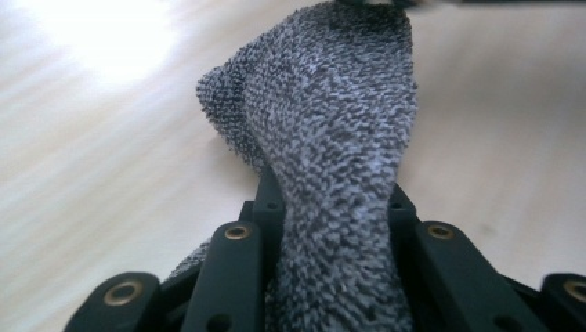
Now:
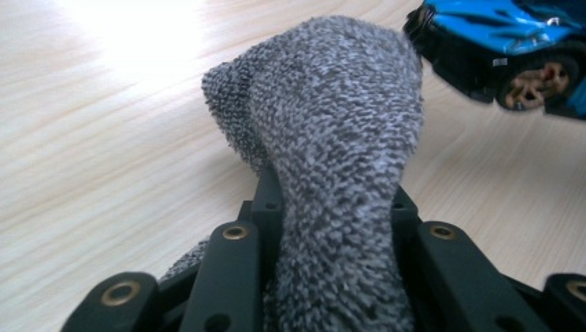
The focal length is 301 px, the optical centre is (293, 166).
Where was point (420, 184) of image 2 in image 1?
hidden
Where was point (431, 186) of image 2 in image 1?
hidden
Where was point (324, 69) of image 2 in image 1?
moved
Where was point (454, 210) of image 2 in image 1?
hidden
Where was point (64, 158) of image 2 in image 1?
out of view
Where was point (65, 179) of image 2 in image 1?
out of view
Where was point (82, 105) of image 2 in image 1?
out of view
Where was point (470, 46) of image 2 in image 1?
out of view
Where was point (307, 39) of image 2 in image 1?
moved
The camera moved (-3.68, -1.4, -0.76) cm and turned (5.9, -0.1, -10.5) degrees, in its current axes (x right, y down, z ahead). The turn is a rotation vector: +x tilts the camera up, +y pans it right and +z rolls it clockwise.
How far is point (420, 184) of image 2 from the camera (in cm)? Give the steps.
Same point in image 1: hidden, so can't triangulate
Estimated depth ~ 16.5 cm
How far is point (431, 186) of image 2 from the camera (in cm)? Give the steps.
Same point in image 1: hidden, so can't triangulate
Estimated depth ~ 16.6 cm
